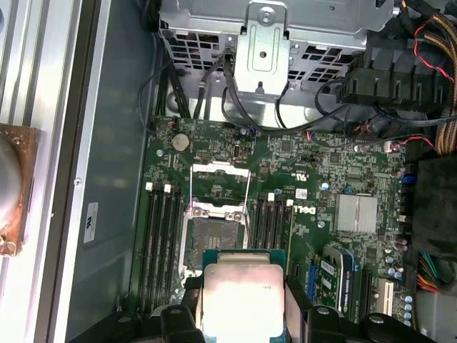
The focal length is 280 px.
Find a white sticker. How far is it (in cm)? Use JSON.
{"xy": [93, 209], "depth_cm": 21.7}
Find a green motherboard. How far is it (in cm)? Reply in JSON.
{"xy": [297, 196], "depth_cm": 32.8}
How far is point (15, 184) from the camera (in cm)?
32.7
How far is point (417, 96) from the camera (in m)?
0.262
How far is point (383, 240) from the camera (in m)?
0.325
